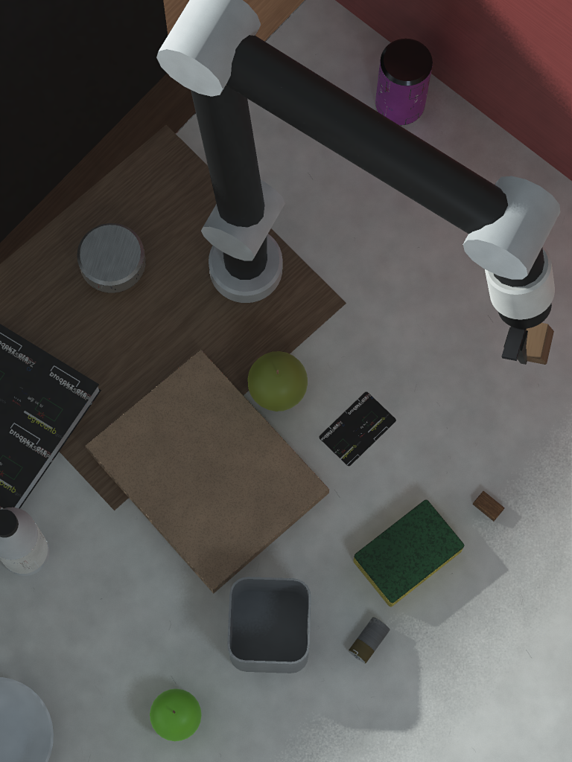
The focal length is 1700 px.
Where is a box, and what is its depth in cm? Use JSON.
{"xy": [207, 470], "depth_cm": 207.6}
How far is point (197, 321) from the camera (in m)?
2.157
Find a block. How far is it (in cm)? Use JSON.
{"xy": [488, 506], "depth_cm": 207.5}
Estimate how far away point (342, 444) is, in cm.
211.2
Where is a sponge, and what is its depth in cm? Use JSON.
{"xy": [408, 553], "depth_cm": 203.8}
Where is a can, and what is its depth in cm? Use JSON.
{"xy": [404, 80], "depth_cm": 212.5}
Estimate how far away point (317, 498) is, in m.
2.066
